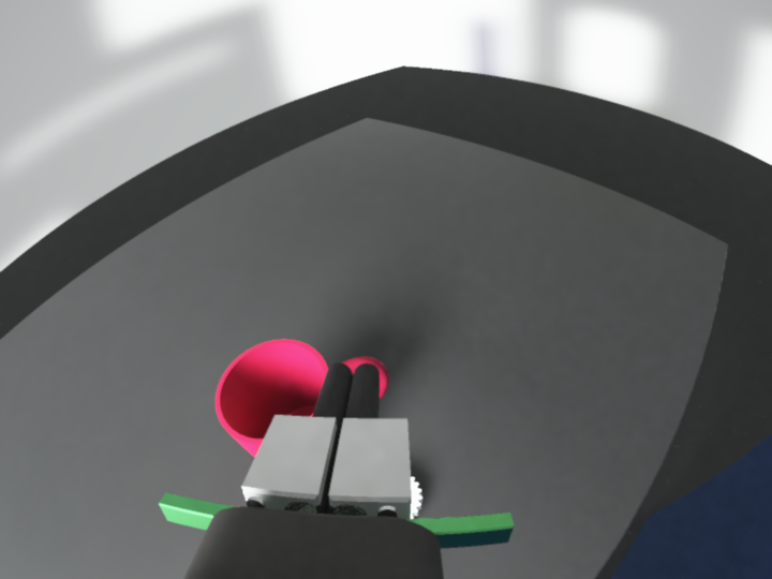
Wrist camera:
Prompt: Is the arm lined up on the mug, give or take 4 centimeters?
A. Yes
B. No
Response: B. No

Prompt: what is distance of the mug to the camera
A. 50.9 centimeters
B. 26.5 centimeters
C. 97.7 centimeters
D. 13.8 centimeters
Response: B. 26.5 centimeters

Prompt: What is the forward (approach-axis) distance from the jaw tips to the surface at <522, 355>?
A. 12.8 centimeters
B. 25.3 centimeters
Response: A. 12.8 centimeters

Prompt: Determine the left-right offset of the surface at <522, 355> from the fingertips.
A. 13.1 centimeters left
B. 13.1 centimeters right
Response: B. 13.1 centimeters right

Prompt: From the wrist cam's point of view, where is the surface at <598, 246> relative to the gripper's aim, horizontally and vertically?
A. 26.3 centimeters right / 3.0 centimeters up
B. 26.3 centimeters right / 3.0 centimeters down
C. 26.3 centimeters left / 3.0 centimeters down
D. 26.3 centimeters left / 3.0 centimeters up
Response: A. 26.3 centimeters right / 3.0 centimeters up

